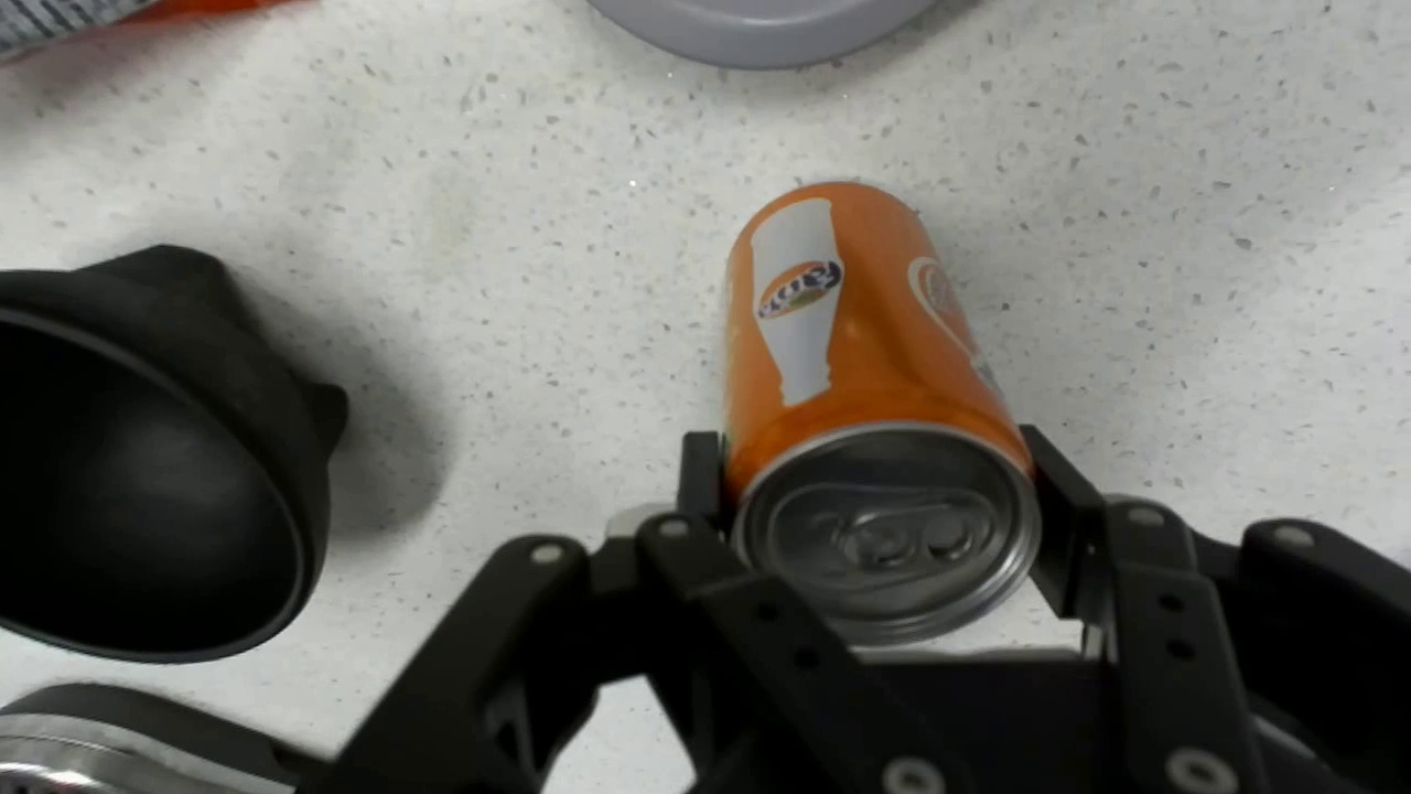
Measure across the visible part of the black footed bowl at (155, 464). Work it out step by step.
Real size ≈ 12.0 cm
Edge pixels: (173, 246), (173, 663)
Size in the image = 663 − 246 = 417 px
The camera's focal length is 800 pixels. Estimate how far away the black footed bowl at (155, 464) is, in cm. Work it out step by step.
Depth = focal length × real size ÷ size in the image = 800 × 12.0 ÷ 417 = 23.0 cm
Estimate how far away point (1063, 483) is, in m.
0.14
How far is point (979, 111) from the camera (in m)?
0.20
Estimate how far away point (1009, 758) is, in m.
0.08
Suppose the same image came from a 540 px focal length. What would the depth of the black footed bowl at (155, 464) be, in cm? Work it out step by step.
Depth = focal length × real size ÷ size in the image = 540 × 12.0 ÷ 417 = 15.5 cm
